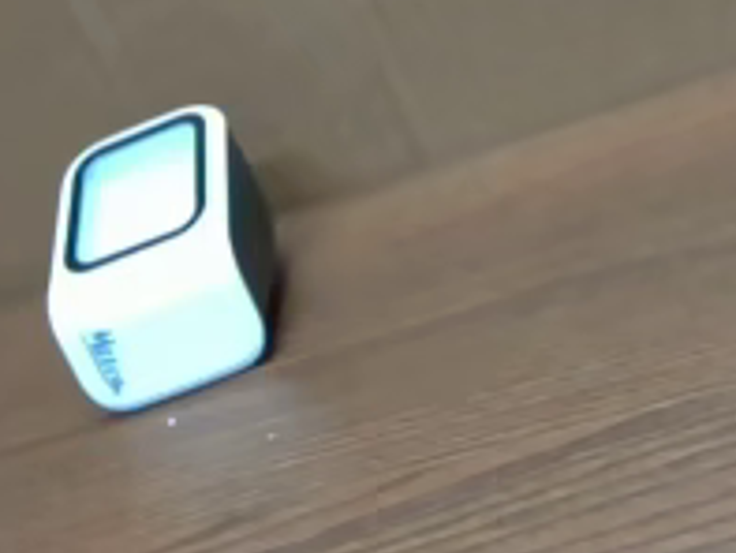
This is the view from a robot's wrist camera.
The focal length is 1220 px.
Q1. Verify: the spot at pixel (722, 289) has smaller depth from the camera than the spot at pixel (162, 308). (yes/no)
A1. Yes.

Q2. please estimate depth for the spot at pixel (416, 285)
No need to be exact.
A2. Approx. 552 mm.

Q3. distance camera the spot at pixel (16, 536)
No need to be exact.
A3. Approx. 521 mm.

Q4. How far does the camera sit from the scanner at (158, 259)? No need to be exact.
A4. Approx. 536 mm.

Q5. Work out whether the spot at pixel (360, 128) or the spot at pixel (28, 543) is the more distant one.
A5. The spot at pixel (360, 128).

